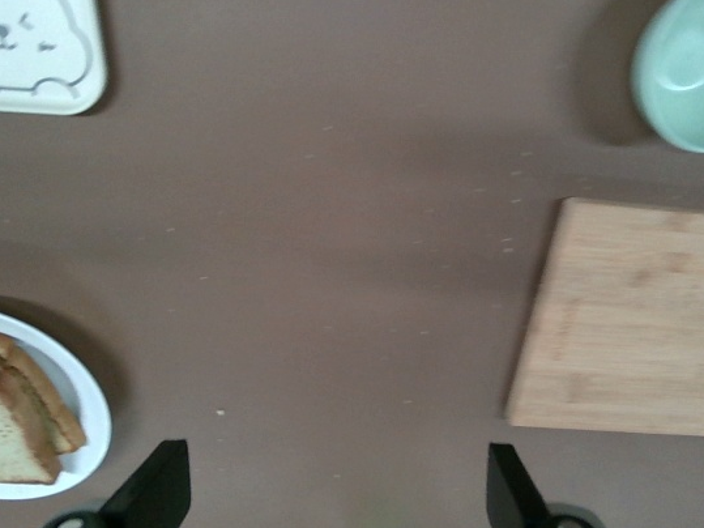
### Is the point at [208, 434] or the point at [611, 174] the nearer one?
point at [611, 174]

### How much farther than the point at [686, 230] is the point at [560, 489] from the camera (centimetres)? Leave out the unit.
14.5

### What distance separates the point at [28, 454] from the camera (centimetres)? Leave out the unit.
45.9

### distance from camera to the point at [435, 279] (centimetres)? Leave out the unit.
45.0

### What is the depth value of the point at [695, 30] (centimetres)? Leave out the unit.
34.7

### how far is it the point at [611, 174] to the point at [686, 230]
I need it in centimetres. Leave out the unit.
8.2

